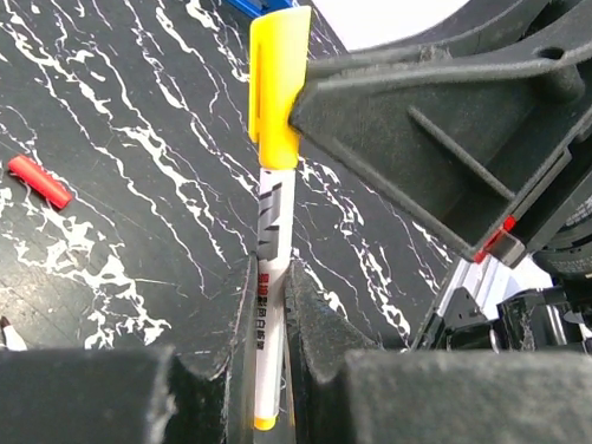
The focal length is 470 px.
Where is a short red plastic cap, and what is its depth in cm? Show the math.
Location: (23, 165)
Edge pixels: (13, 159), (68, 203)
Span in the image = √((68 - 13)² + (203 - 159)²) = 70 px
True span ≈ 4.3 cm
Depth = focal length × true span / span in the image = 470 × 4.3 / 70 = 28.9 cm
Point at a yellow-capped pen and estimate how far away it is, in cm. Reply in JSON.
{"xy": [280, 33], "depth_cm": 11.3}
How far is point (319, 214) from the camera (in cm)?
47.4
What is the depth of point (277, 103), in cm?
11.8
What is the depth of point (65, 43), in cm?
36.3
